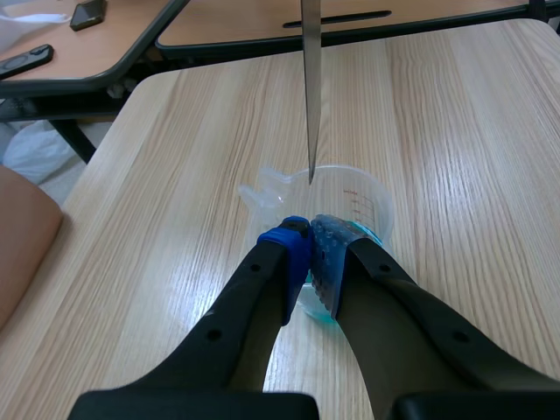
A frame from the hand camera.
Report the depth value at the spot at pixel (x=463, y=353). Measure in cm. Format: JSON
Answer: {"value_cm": 6.2}
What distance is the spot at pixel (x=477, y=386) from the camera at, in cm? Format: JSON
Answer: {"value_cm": 5.6}
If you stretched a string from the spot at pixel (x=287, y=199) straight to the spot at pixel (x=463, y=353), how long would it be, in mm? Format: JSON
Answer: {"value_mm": 206}
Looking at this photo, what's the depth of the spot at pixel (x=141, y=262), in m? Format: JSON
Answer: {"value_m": 0.348}
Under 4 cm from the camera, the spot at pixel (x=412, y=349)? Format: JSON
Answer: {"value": false}
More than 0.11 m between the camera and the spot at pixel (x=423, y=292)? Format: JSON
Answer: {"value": false}
